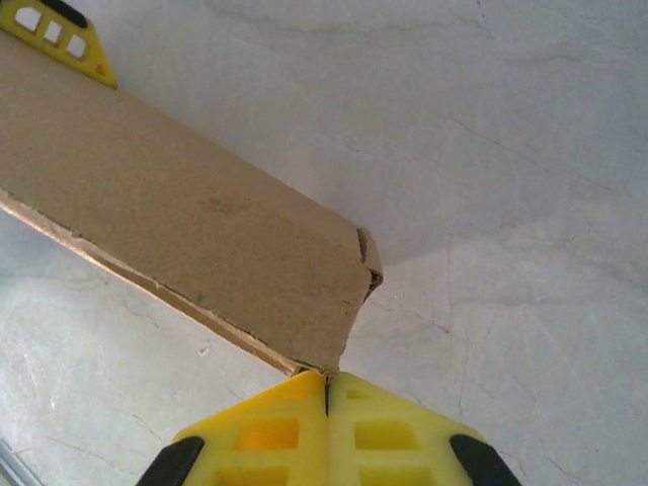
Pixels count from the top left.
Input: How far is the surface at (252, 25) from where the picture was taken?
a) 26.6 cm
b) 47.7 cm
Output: a
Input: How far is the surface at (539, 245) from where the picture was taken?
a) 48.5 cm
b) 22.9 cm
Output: b
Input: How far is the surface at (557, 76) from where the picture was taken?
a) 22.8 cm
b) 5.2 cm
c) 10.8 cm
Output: a
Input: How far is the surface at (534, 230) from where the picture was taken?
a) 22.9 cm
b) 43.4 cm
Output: a
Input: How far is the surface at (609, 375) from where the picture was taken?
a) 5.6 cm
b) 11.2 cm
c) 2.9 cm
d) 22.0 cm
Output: d
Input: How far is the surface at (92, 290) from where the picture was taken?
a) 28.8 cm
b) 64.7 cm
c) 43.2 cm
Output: a
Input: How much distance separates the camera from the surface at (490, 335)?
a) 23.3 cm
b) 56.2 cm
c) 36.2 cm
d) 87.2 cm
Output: a
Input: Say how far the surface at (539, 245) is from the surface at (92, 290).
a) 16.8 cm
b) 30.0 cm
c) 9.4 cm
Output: b
